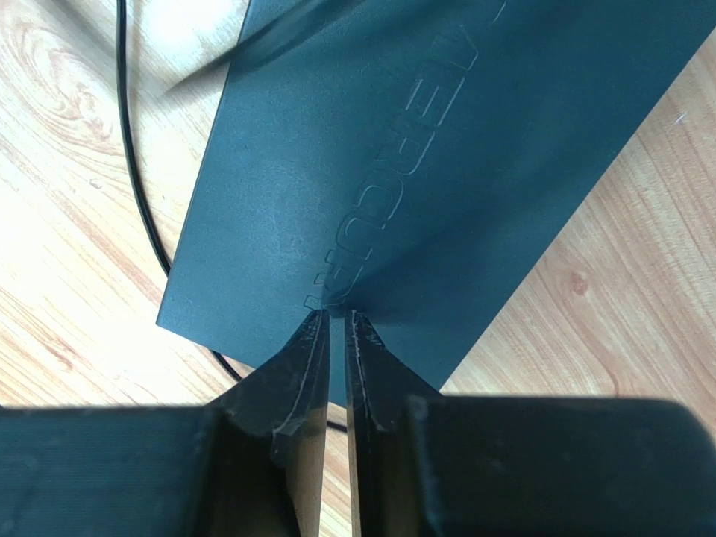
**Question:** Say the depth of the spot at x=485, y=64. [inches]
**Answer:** About 4.5 inches

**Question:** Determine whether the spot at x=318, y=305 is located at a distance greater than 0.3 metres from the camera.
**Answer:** No

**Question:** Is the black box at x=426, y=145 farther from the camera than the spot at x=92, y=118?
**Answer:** No

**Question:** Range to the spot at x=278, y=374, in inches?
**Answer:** About 3.7 inches

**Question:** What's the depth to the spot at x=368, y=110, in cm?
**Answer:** About 12.3 centimetres

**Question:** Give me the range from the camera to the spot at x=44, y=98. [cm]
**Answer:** About 15.8 centimetres

